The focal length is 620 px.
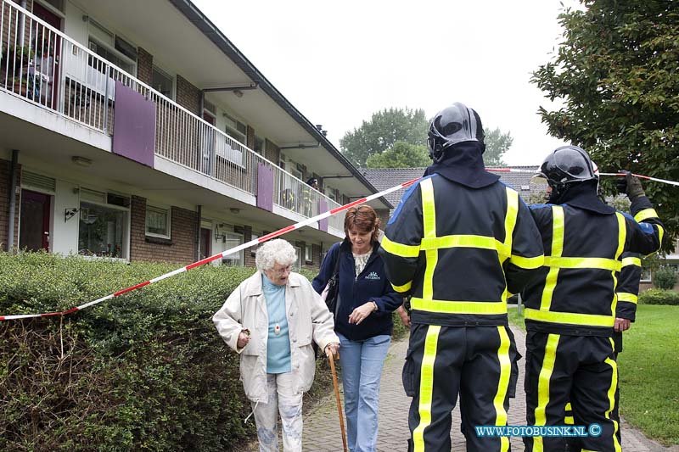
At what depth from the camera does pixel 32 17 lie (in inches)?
338

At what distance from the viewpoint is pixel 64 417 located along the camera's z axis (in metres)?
3.59

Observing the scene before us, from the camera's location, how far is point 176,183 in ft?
45.2

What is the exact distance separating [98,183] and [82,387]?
9.97 m

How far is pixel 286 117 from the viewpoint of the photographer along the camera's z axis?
2056cm

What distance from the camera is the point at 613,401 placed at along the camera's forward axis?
3.61 m

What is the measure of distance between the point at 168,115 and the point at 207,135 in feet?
6.70

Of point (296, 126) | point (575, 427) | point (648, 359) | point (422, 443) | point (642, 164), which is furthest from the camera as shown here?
point (296, 126)

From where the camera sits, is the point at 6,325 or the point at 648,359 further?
the point at 648,359

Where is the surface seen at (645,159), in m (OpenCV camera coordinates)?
(3.63, -0.78, 7.32)

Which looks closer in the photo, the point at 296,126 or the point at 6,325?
the point at 6,325

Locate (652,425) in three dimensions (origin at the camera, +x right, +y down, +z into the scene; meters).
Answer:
(3.11, 1.98, 6.14)

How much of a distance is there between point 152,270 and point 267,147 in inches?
707

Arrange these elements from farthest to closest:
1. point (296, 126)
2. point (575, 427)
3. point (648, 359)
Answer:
point (296, 126) → point (648, 359) → point (575, 427)

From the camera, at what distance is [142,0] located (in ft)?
38.6

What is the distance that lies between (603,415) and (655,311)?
29.4m

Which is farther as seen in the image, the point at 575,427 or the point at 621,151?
the point at 621,151

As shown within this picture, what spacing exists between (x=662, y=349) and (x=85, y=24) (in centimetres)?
1328

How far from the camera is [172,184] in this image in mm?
13836

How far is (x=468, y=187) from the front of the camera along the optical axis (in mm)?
3088

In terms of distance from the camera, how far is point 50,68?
9.36 meters

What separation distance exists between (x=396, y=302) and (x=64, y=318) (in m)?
2.23

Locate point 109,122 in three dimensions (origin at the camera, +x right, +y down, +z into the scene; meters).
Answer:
(-3.98, -1.80, 10.71)
